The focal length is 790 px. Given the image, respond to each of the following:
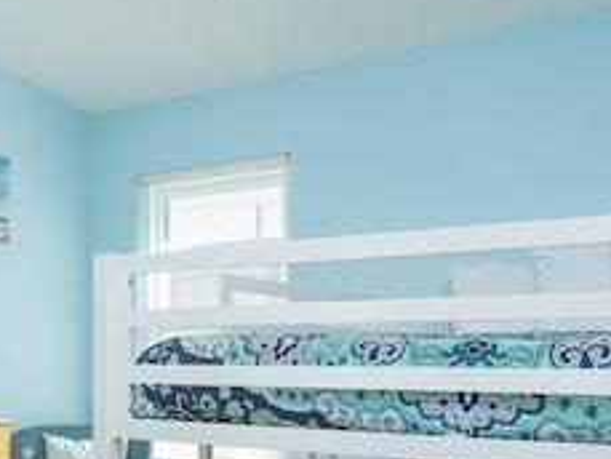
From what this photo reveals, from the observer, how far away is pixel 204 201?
3951 mm

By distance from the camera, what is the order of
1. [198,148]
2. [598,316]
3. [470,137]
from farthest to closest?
[198,148] → [470,137] → [598,316]

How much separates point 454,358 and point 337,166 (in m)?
2.30

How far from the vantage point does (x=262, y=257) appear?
1517mm

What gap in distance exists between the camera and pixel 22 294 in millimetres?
3751

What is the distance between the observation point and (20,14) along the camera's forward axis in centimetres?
336

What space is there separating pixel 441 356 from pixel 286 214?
2372 millimetres

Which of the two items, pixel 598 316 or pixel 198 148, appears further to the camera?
pixel 198 148

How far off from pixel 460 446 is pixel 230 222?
270 centimetres

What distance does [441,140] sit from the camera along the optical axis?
3.32m

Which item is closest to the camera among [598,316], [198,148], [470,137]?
[598,316]

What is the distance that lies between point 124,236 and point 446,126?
171 centimetres

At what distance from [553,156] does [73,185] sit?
2366 mm

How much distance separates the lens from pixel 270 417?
1430 millimetres

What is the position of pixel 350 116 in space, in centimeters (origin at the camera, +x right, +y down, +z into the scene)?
(18, -46, 353)

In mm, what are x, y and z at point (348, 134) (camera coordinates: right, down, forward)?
(167, -380, 3519)

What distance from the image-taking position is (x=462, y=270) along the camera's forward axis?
291 centimetres

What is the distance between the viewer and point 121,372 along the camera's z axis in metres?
1.55

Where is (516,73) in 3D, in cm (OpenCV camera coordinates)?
(78, -56, 321)

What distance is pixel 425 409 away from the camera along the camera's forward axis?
1291 mm

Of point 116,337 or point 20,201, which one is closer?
point 116,337

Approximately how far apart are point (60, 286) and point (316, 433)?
9.49 ft
